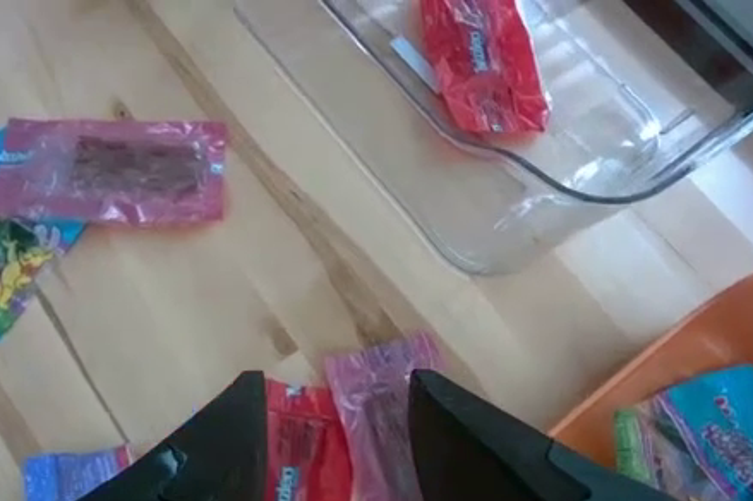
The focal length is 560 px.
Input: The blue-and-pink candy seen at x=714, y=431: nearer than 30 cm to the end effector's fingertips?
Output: Yes
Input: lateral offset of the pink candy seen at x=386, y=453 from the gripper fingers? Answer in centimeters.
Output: Best guess: 2.7 cm to the right.
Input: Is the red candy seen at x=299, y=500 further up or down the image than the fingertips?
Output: In the image, the red candy seen at x=299, y=500 appears further down.
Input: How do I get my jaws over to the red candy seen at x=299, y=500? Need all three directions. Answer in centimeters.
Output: Looks like 1.1 cm to the left, 10.3 cm down and 9.6 cm forward.
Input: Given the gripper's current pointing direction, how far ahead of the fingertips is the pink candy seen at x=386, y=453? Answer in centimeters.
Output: Close to 11.0 cm.
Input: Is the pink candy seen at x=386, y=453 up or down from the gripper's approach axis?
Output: In the gripper's frame, pointing straight at the pink candy seen at x=386, y=453 requires the gripper to move down.
